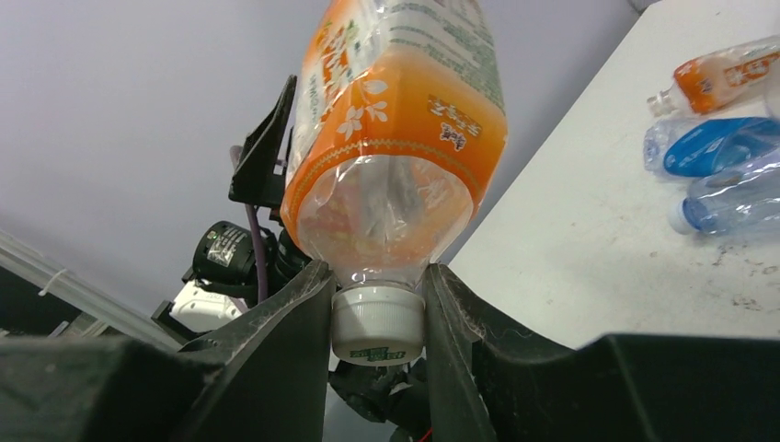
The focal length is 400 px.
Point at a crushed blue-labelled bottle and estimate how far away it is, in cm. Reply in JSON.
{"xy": [694, 146], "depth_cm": 40.1}
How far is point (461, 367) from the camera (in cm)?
7.6
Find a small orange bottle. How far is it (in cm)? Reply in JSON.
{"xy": [713, 77], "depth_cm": 43.1}
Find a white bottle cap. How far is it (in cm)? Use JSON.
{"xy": [377, 318], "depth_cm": 11.9}
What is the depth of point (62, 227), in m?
0.665
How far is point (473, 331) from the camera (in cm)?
8.2
